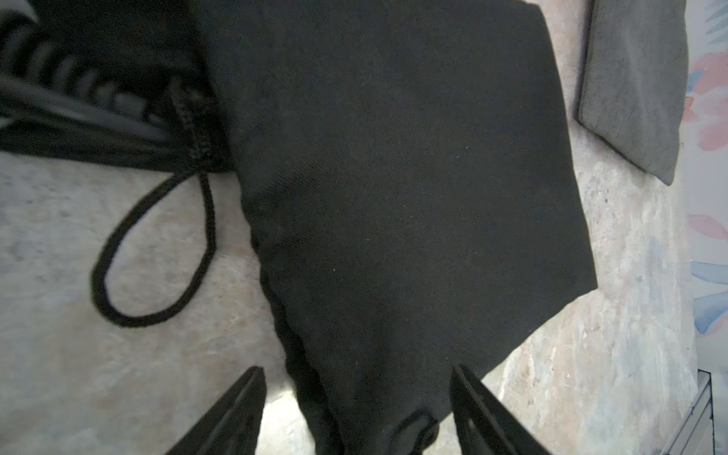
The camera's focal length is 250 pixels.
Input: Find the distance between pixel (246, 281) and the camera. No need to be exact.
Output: It's roughly 0.10 meters from the lens.
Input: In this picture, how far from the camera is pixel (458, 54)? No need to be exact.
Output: Roughly 0.14 meters.
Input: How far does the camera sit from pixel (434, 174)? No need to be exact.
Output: Somewhere near 0.13 meters.
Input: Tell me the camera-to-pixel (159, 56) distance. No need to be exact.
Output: I'd say 0.08 meters.
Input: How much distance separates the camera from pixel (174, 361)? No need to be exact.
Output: Looks like 0.09 meters.
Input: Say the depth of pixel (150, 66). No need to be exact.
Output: 0.08 meters.
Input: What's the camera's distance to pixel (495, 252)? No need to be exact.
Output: Around 0.15 meters.
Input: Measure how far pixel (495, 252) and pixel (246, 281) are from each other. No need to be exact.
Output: ~0.14 meters
